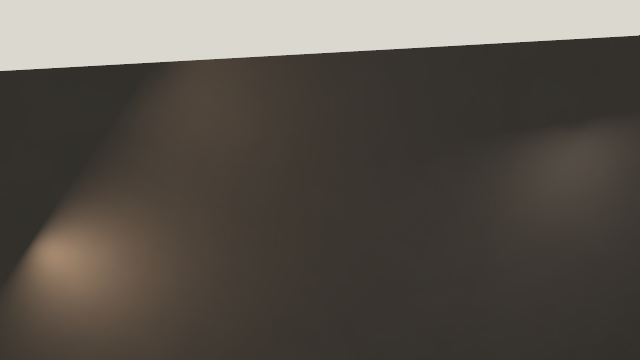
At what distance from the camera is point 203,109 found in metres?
1.372

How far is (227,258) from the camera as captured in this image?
1.561 m

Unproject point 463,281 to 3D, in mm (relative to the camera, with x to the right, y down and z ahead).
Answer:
(818, 578, 1810)

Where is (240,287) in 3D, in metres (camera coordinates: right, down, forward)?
(-0.403, 0.545, 1.611)

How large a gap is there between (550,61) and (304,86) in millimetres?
1216

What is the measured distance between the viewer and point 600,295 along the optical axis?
1.995 meters

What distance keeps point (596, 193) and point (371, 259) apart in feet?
4.391

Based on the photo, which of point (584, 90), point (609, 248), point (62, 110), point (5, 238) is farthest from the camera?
point (609, 248)

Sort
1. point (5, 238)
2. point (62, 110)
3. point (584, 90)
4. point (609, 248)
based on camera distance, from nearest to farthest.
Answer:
point (62, 110)
point (5, 238)
point (584, 90)
point (609, 248)

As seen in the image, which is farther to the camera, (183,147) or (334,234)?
(334,234)

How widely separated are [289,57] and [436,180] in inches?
36.84

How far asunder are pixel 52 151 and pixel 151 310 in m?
0.851

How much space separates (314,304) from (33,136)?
147.8 cm

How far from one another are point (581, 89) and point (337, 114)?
1.270 metres

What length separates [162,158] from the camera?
1.398 m

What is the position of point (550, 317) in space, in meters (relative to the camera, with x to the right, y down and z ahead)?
(1.436, 0.857, 1.979)

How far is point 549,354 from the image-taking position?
81.06 inches

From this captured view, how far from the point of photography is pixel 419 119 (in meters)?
1.529

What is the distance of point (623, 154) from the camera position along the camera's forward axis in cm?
175.5

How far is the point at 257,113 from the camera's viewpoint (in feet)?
4.626

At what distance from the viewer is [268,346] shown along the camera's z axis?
172.4 cm

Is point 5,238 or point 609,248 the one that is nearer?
point 5,238

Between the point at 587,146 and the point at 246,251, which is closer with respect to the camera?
the point at 246,251
